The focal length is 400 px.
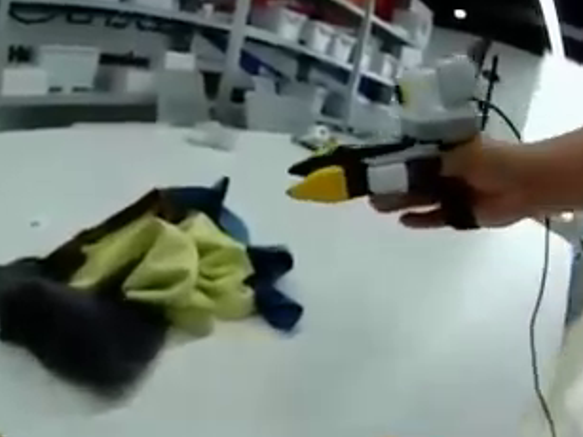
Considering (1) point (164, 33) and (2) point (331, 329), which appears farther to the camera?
(1) point (164, 33)

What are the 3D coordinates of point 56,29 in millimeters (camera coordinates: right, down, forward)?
(-1436, -1307, 2109)

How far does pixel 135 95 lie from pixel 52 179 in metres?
1.79

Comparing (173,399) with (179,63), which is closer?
(173,399)

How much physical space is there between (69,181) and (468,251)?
82.2cm

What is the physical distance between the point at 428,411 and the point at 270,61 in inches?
147.34

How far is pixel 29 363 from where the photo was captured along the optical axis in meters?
0.25

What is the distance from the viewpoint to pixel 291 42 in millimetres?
2980

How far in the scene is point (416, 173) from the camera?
0.34 metres

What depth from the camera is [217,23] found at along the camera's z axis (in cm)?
237.1

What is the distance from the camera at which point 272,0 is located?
336.5 centimetres

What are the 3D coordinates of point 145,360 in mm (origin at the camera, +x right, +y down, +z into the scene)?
(-113, 112, 289)

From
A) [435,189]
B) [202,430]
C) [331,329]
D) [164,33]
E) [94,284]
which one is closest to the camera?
[202,430]

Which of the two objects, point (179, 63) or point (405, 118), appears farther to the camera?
point (179, 63)

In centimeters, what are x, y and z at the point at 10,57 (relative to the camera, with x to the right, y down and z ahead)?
(-167.9, -109.7, 195.2)

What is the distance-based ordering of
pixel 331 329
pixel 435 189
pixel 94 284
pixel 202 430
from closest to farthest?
pixel 202 430, pixel 94 284, pixel 435 189, pixel 331 329

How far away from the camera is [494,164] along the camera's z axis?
321 millimetres

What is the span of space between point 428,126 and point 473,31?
6.28 meters

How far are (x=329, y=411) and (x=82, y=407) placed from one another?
0.20m

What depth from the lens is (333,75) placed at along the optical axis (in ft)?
13.41

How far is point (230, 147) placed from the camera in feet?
3.65

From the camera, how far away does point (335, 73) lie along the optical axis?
13.338 ft

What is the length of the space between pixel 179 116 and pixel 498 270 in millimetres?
1933
